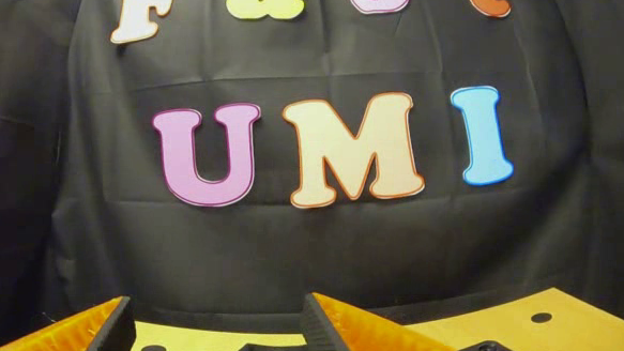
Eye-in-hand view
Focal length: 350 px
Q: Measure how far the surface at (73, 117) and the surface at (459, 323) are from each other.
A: 122.4 centimetres
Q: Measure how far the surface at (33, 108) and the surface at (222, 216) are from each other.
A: 63.3 centimetres
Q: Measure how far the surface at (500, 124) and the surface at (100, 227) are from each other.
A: 116.1 centimetres
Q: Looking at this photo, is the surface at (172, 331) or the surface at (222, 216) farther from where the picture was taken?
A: The surface at (222, 216)
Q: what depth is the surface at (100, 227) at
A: 84.7 centimetres
